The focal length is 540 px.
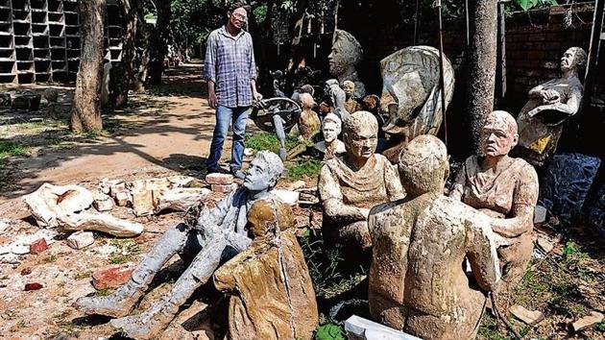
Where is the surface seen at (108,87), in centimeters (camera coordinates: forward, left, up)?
(1253, 454, 192)

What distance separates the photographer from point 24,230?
5.09m

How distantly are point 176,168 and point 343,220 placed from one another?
4.26 metres

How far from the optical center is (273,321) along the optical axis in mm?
2840

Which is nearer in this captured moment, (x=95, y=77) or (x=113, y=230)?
(x=113, y=230)

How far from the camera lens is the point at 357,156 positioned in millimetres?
3494

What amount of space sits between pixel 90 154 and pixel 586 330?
6.94 meters

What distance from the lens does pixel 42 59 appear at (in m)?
17.1

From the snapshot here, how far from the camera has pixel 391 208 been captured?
2.53 m

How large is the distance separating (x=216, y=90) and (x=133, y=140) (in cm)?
356

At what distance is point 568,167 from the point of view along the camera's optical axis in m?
5.19

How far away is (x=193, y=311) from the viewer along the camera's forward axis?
3.22 meters

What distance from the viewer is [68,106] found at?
1316 centimetres

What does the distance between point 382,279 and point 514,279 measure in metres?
1.29

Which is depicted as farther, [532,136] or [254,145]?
[254,145]

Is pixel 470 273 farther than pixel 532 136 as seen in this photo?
No

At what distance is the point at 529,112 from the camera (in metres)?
5.29

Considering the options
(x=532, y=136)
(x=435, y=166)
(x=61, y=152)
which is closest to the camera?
(x=435, y=166)

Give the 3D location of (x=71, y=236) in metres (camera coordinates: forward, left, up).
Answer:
(4.74, 2.04, -0.59)

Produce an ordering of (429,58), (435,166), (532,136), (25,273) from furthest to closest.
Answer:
(429,58) > (532,136) > (25,273) > (435,166)

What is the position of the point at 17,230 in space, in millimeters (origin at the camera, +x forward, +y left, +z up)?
(5074, 2690, -576)

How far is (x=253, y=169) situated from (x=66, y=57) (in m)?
16.8

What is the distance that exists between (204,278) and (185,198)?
8.37 feet
